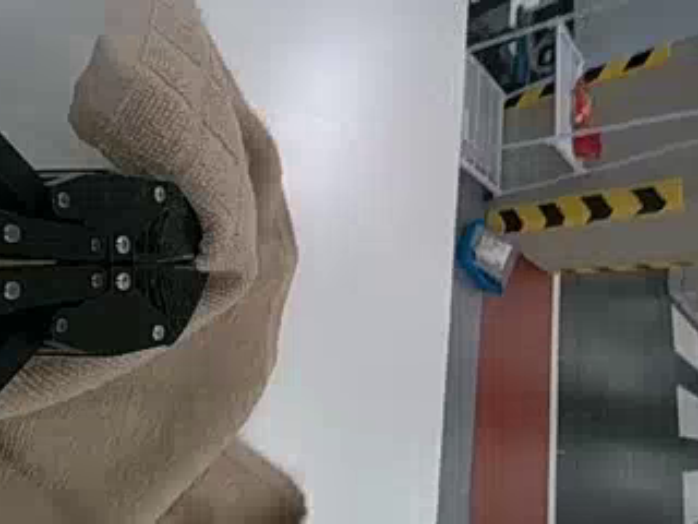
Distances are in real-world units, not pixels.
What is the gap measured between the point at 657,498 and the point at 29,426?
5423 millimetres

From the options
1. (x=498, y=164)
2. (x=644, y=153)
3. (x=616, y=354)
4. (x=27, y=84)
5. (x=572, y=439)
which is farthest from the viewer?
(x=616, y=354)

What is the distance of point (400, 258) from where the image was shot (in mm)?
419

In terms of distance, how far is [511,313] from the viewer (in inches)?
95.81

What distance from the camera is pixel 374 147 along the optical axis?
412 millimetres

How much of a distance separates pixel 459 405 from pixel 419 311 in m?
1.685

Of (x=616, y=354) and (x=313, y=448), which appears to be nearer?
(x=313, y=448)

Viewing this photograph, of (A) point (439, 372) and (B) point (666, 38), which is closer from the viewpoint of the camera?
(A) point (439, 372)

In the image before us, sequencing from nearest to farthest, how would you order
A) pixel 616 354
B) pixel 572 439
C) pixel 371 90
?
1. pixel 371 90
2. pixel 572 439
3. pixel 616 354

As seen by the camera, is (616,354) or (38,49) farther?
(616,354)

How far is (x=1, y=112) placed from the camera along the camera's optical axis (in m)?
0.224

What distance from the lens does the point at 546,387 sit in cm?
266.5

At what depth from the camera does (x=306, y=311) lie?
0.342m

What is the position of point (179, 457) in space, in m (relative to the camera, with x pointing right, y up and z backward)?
(-0.083, -0.097, -0.236)

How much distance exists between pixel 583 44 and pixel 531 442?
78.18 inches

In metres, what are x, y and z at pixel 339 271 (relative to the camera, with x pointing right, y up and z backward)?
(-0.007, -0.008, -0.368)

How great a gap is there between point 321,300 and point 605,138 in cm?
202.6

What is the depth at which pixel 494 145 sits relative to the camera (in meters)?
2.222

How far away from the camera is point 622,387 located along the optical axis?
3807 mm

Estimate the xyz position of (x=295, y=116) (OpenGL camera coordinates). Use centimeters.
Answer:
(-4.0, 10.8, -35.4)

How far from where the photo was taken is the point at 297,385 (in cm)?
33.0

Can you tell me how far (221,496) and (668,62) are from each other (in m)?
2.322

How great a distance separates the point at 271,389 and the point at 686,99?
2.132 m
